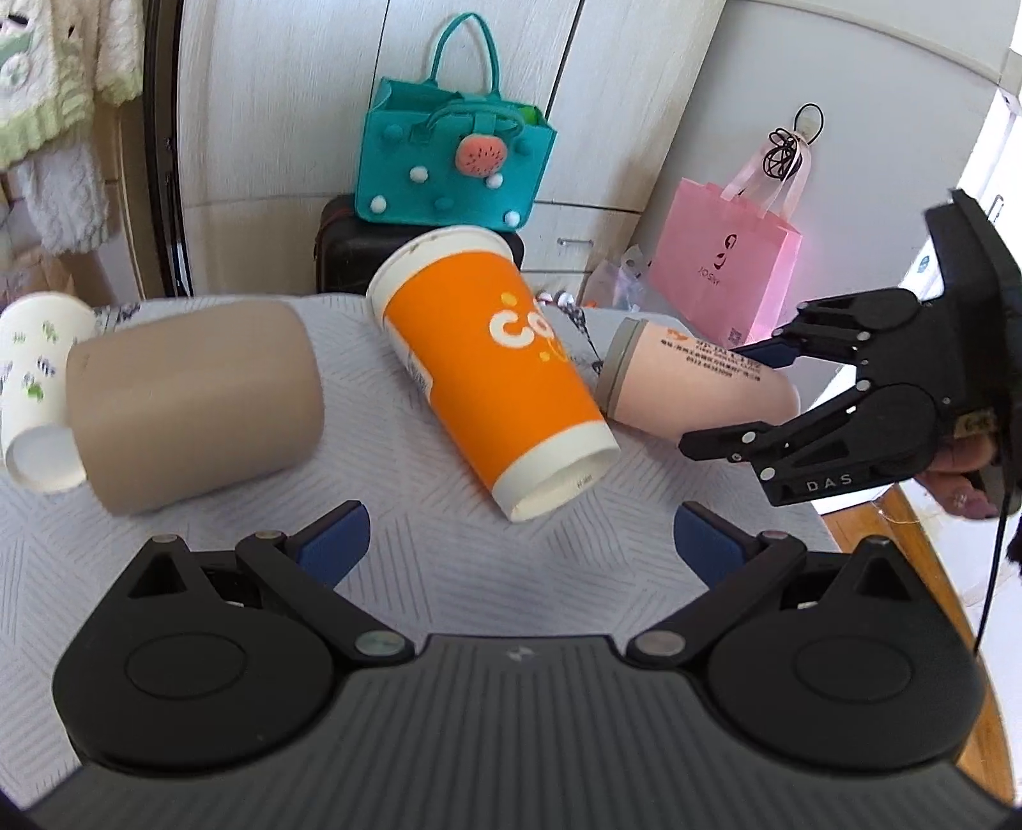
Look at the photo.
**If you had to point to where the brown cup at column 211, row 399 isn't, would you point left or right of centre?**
right

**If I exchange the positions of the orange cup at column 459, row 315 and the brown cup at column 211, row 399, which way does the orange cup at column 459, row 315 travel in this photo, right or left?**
left

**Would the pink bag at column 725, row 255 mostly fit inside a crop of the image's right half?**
yes

